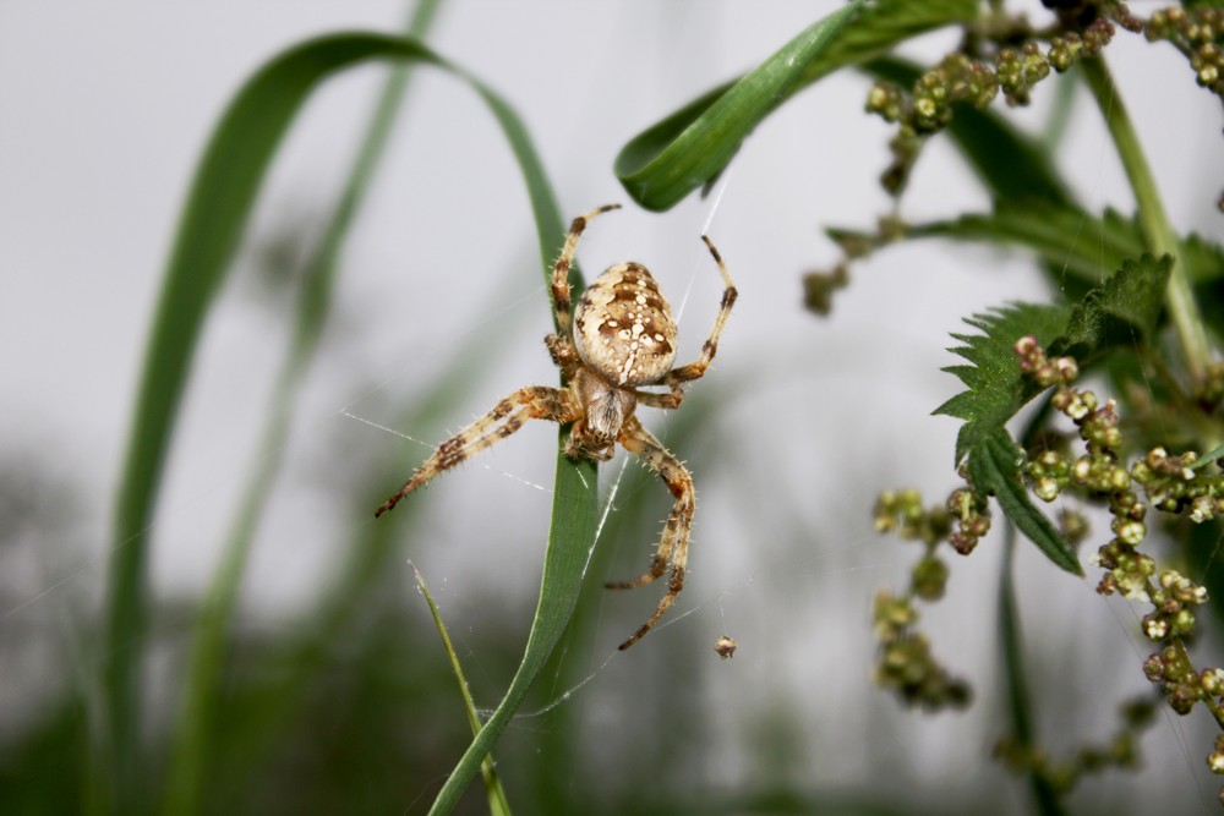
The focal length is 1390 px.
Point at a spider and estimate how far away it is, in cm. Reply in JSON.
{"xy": [606, 395], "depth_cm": 12.0}
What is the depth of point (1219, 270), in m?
0.087
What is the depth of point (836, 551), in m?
0.167
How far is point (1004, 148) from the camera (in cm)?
10.0
